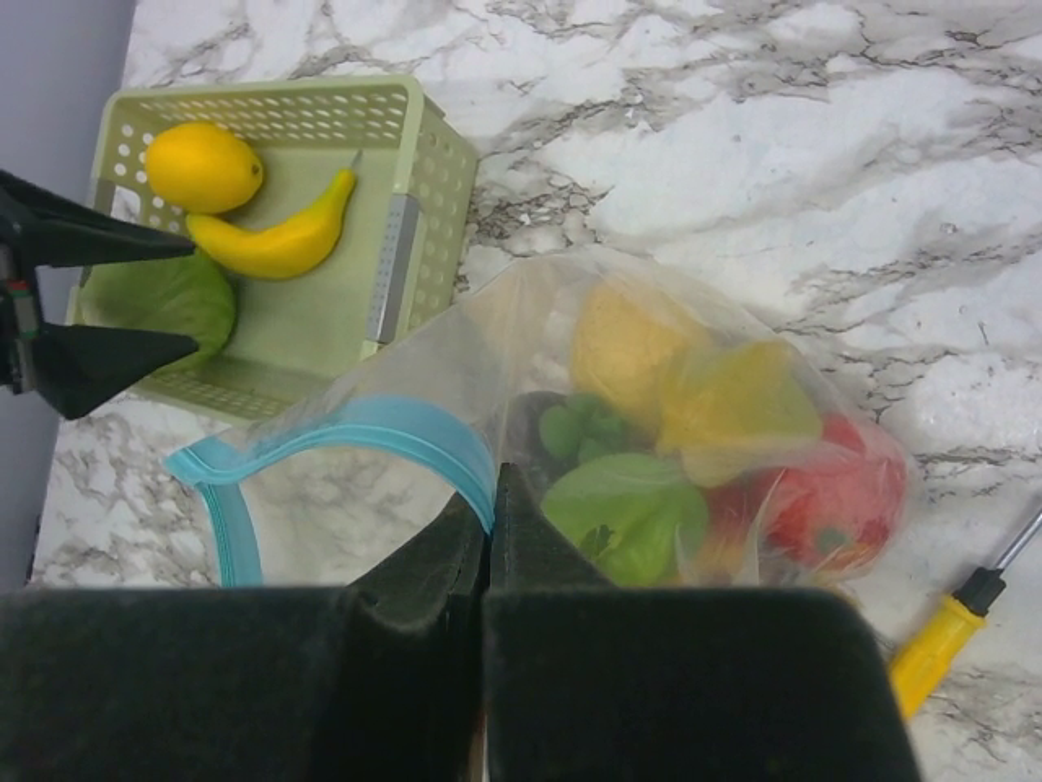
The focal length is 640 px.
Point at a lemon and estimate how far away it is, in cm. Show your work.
Location: (201, 170)
Endpoints: (145, 167), (262, 167)
Size in pixels = 262 − 145 = 117 px
True size ≈ 8.1 cm
Distance from the camera = focal length × true size / size in pixels = 640 × 8.1 / 117 = 44.3 cm
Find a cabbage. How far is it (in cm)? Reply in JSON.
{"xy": [171, 294], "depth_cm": 44.5}
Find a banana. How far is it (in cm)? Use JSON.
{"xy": [284, 251], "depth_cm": 44.3}
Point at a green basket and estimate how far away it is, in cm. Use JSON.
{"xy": [310, 326], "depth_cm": 46.9}
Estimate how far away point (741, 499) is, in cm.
27.1
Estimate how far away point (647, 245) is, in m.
0.364
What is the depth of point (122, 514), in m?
0.558
